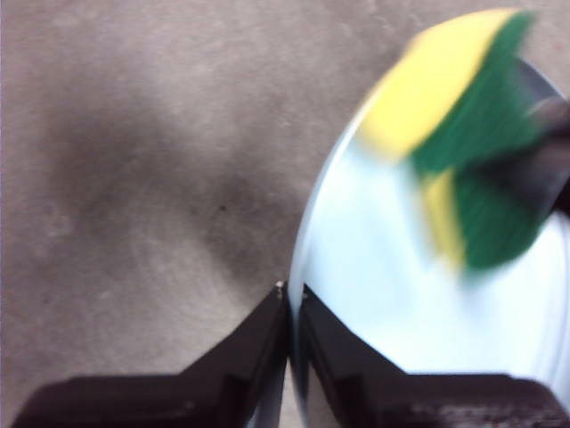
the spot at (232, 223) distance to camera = 0.28 m.
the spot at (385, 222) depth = 0.16 m.
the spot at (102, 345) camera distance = 0.24 m.
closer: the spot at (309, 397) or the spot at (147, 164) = The spot at (309, 397).
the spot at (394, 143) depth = 0.17 m.
